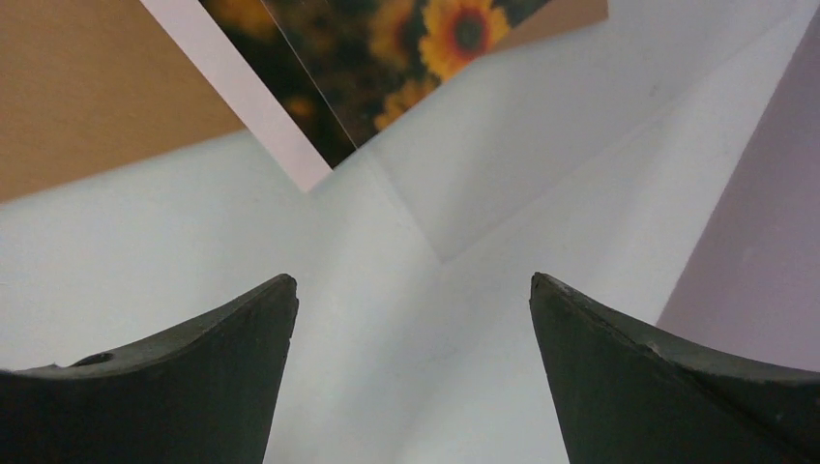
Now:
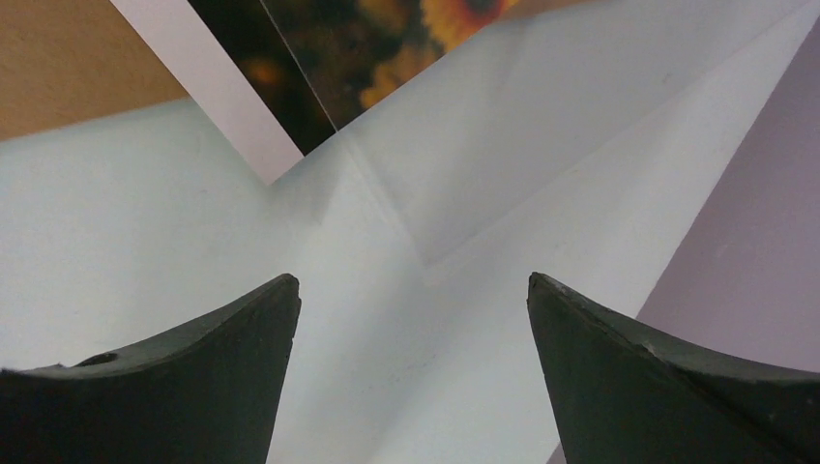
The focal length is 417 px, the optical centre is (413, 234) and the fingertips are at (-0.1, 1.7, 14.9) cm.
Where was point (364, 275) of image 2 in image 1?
[386, 269]
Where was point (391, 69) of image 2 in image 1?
[398, 99]
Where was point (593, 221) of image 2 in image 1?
[600, 222]
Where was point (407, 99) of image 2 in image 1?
[413, 121]
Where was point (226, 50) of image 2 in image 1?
[270, 90]
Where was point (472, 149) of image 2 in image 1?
[474, 160]
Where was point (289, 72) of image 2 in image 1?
[319, 106]
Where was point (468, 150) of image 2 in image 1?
[470, 161]
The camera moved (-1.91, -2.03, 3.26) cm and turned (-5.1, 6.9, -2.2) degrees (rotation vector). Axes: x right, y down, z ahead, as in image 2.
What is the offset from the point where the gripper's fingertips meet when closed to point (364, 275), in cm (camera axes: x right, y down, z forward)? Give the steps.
Same point in image 1: (386, 269)
Lens distortion: small
With the camera's turn undone = (386, 269) rotated by (5.1, -6.9, 2.2) degrees = (334, 230)
Disparity in y = 230 - 275 = -45 px
Pixels from centre = 230 - 234 = -4 px
Depth = (focal length × move down - pixels from centre × move ahead) / disparity = (417 × (-2.03) - (-4) × 3.26) / (-45) = (-846.51 - (-13.04)) / (-45) = -833.47 / (-45) = 18.5 cm
Right of the camera = (x - centre x) × depth / focal length = (364 - 413) × 18.5 / 417 = -2.2 cm
Down from the camera = (y - centre y) × depth / focal length = (275 - 234) × 18.5 / 417 = 1.8 cm
Offset = (right, down, depth) - fingertips = (-2.2, 1.8, 18.5) - (-0.1, 1.7, 14.9) = (-2.1, 0.1, 3.6) cm
Between the fingers? no
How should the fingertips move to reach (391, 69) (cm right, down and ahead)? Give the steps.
Same point in image 1: (398, 99)
Lens distortion: small
With the camera's turn undone = (398, 99) rotated by (5.1, -6.9, 2.2) degrees = (352, 53)
Disparity in x = 352 - 391 = -39 px
Pixels from centre = 352 - 413 = -61 px
Depth = (focal length × move right - pixels from centre × move ahead) / disparity = (417 × (-1.91) - (-61) × 3.26) / (-39) = (-796.47 - (-198.86)) / (-39) = -597.61 / (-39) = 15.3 cm
Right of the camera = (x - centre x) × depth / focal length = (391 - 413) × 15.3 / 417 = -0.8 cm
Down from the camera = (y - centre y) × depth / focal length = (69 - 234) × 15.3 / 417 = -6.1 cm
Offset = (right, down, depth) - fingertips = (-0.8, -6.1, 15.3) - (-0.1, 1.7, 14.9) = (-0.7, -7.8, 0.4) cm
Between the fingers? no
